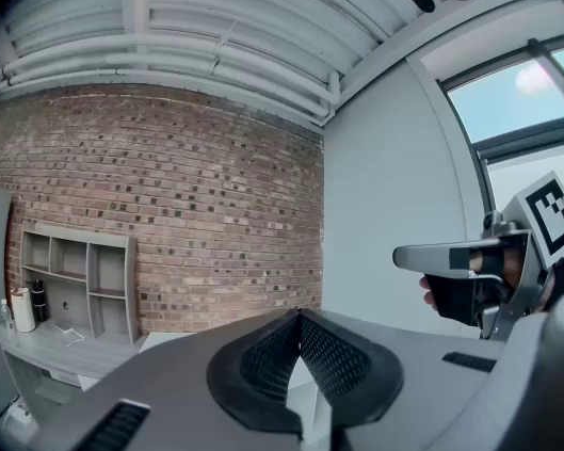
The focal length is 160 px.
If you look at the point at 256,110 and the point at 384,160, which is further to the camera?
the point at 256,110

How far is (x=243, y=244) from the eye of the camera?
1085mm

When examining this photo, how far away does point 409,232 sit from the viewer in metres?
0.79

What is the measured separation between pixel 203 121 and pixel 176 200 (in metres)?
0.64

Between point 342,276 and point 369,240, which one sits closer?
point 369,240

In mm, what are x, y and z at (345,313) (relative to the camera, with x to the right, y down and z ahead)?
(484, 685, 1074)

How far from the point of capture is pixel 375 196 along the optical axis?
1021mm

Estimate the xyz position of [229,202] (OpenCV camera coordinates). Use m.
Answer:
(-0.357, -0.161, 1.082)

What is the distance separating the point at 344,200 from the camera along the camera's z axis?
1.25m

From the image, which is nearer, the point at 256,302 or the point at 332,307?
the point at 256,302

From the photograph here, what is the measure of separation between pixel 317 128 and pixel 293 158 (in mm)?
539

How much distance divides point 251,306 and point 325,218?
956mm

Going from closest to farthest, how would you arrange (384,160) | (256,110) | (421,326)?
(421,326) < (384,160) < (256,110)

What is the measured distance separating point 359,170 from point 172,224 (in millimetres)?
1383

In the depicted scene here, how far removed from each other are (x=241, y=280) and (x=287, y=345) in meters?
1.05

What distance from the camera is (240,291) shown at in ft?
3.37

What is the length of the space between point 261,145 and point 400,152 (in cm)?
103.8

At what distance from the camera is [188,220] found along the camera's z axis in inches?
37.45

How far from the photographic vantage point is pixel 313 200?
1.40m

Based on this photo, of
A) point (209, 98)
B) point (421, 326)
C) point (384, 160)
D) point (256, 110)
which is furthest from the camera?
point (256, 110)

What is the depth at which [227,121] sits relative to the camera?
114.0 centimetres

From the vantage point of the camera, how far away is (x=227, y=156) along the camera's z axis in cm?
111.2

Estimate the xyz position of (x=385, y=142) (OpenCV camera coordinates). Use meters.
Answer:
(0.750, -0.631, 0.982)
